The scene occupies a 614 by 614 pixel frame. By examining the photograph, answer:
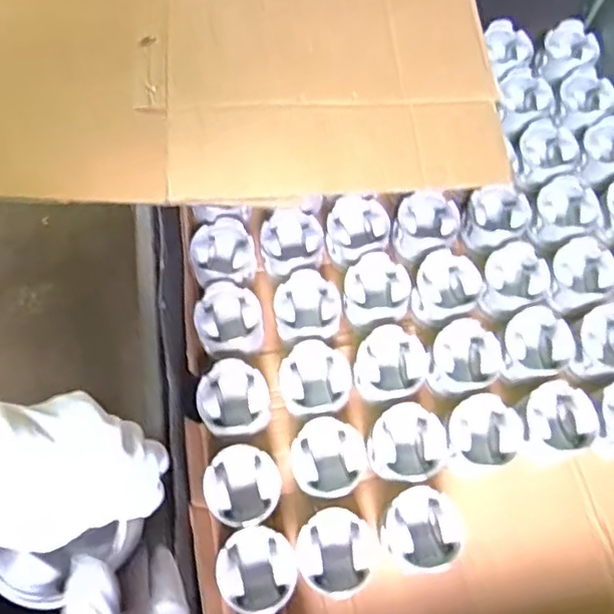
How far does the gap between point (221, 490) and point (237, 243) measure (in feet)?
1.17

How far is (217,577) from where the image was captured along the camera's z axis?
2.252 ft

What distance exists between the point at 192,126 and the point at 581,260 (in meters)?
0.60

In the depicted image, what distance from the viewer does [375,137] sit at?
0.71 metres

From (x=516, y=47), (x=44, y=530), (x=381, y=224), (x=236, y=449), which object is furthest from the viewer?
(x=516, y=47)

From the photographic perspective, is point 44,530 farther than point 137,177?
No

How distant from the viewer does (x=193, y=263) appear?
33.77 inches

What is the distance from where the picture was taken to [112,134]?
0.69 m

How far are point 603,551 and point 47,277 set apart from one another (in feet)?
4.02

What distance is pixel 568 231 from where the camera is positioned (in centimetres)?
88.2

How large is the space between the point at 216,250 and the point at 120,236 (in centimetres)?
61.7

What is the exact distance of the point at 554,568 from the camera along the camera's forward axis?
2.519ft

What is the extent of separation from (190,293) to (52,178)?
0.27 metres

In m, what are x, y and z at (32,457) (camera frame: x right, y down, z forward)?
(-0.154, 0.085, 0.337)

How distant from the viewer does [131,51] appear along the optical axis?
0.73 metres

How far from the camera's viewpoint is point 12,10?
754mm

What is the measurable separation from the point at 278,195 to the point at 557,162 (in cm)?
51.2

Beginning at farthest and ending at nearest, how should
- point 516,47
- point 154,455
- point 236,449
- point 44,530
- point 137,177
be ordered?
point 516,47
point 236,449
point 137,177
point 154,455
point 44,530

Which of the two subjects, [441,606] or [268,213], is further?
[268,213]

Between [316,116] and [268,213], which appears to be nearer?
[316,116]

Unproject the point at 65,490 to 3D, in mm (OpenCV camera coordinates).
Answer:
(-140, 106, 349)

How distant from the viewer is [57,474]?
1.130ft

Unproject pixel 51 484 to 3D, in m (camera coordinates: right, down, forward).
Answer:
(-0.146, 0.102, 0.344)
